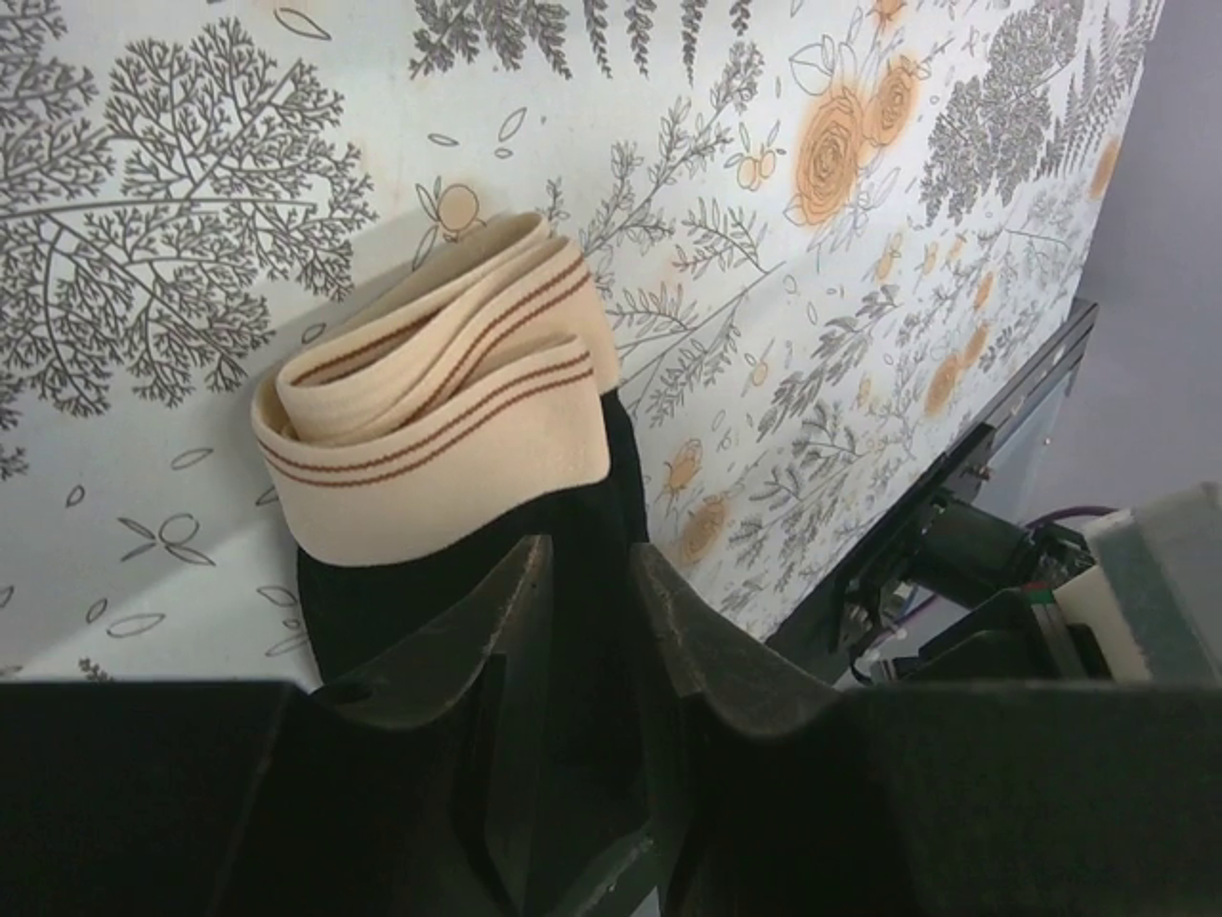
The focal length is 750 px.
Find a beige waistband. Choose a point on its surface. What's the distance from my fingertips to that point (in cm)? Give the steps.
Where the fingertips would meet: pixel (589, 556), depth ≈ 14.9 cm
Beige waistband: pixel (443, 409), depth ≈ 13.8 cm
Ahead = object depth − fingertip depth = 13.8 − 14.9 = -1.1 cm
Right of the fingertips ≈ -2.7 cm
Down from the fingertips ≈ -2.8 cm
Total distance = √(ahead² + right² + down²) = √((-1.1)² + (-2.7)² + (-2.8)²) = 4.0 cm
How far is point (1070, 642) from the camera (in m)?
0.179
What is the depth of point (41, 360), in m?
0.117
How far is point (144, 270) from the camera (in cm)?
12.2
